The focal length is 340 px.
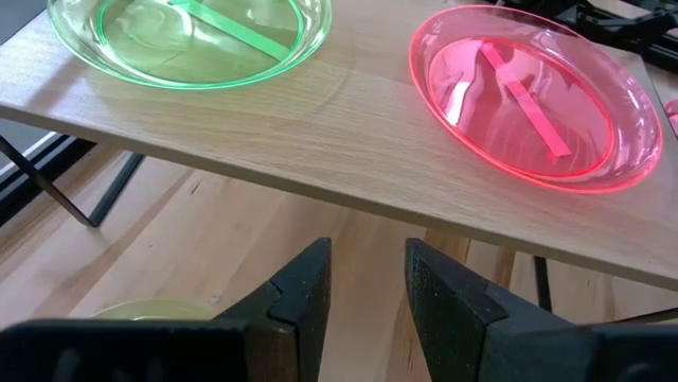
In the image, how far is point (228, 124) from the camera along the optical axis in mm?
176

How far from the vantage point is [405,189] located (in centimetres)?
17.2

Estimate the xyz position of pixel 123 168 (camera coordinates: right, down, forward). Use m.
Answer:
(-0.203, -0.024, 0.318)

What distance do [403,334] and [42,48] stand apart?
0.995 ft

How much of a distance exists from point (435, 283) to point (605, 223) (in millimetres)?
156

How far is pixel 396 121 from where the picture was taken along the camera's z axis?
19.5 centimetres

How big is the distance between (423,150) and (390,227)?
6.00 inches

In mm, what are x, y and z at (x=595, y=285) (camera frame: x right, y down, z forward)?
(246, 89, 328)

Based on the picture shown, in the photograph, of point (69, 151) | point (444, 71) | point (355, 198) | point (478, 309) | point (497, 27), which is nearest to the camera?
point (478, 309)

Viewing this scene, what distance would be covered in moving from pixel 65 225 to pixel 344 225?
239 mm

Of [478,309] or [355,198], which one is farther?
[355,198]

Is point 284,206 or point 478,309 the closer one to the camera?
point 478,309

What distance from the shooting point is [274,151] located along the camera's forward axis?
0.565ft

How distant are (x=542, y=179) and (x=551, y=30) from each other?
146 millimetres

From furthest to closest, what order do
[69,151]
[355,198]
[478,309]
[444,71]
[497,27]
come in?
[69,151]
[497,27]
[444,71]
[355,198]
[478,309]

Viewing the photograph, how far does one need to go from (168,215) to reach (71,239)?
76mm

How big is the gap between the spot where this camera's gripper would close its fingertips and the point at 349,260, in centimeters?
20.0

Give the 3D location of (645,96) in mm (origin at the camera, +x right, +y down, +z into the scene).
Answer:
(208, -67, 232)

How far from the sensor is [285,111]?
0.612ft

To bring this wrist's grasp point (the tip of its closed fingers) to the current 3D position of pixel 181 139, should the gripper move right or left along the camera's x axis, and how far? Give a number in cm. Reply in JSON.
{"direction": "left", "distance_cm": 8.8}

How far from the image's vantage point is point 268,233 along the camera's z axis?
1.011ft

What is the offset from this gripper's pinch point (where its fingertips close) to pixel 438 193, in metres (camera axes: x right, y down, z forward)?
(0.039, -0.019, 0.064)

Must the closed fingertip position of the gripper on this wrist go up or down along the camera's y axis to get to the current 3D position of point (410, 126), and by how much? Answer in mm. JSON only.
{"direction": "up", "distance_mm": 57}

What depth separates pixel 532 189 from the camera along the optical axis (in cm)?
18.4

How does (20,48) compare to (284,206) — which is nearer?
(20,48)

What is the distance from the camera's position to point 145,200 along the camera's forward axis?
1.007 ft

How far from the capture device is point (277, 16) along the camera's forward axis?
0.227 meters
